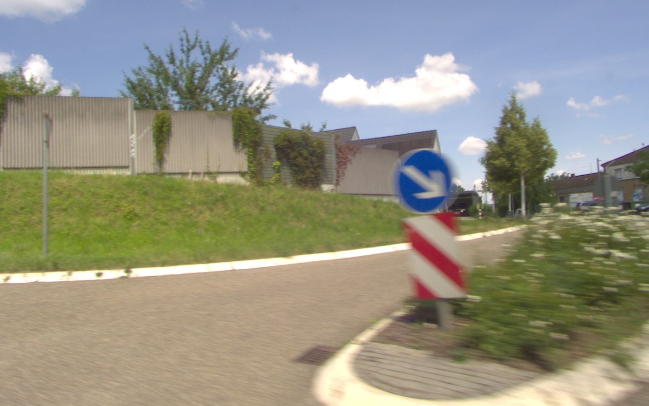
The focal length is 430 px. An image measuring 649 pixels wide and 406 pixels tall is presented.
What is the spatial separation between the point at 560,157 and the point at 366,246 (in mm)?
20236

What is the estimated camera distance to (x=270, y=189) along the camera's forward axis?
1929 cm

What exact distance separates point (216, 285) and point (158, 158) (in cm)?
1271

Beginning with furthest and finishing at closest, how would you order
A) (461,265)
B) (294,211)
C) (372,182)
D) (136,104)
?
1. (372,182)
2. (136,104)
3. (294,211)
4. (461,265)

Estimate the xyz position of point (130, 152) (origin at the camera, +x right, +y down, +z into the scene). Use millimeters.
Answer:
(-8348, -2070, 18851)

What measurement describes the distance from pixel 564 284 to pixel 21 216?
1530 cm

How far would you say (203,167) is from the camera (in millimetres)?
19430

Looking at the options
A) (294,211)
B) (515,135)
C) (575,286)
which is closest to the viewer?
(575,286)

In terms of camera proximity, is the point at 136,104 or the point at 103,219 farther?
the point at 136,104

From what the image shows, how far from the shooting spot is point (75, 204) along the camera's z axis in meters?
14.8

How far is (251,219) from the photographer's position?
16.4 m

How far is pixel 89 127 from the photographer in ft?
60.8

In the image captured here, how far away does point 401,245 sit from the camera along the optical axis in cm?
1287

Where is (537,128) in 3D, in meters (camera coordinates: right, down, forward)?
(13.26, -4.49, 26.70)

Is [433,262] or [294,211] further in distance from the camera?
[294,211]

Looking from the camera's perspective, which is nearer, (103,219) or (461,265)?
(461,265)

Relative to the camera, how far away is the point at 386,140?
46.3 meters

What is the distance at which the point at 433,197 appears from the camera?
156 inches

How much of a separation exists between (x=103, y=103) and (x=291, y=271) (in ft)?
45.9

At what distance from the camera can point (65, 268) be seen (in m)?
8.55

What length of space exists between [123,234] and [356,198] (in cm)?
1197

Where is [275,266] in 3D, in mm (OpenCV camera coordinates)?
(-1104, 1393, 9864)

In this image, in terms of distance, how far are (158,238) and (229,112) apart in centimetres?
813
